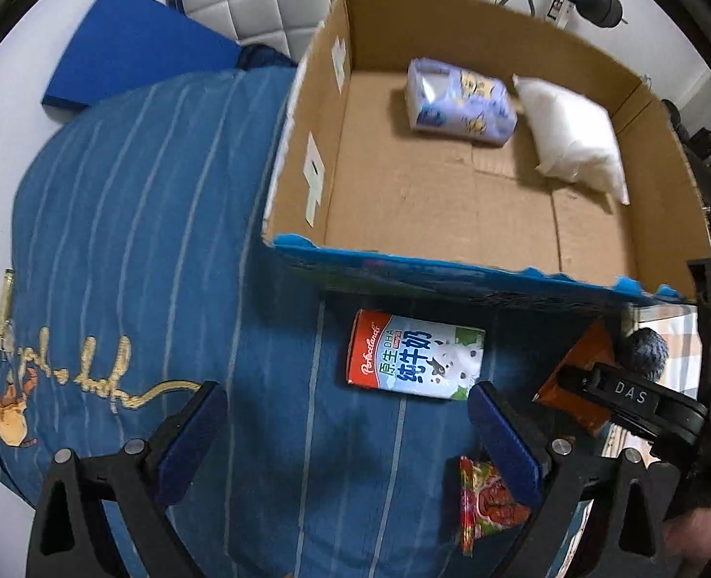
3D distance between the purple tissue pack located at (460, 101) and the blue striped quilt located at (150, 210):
28.7 cm
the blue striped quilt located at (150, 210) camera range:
22.0 cm
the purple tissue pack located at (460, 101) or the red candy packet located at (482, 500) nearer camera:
the red candy packet
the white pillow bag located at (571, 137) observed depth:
17.3 cm
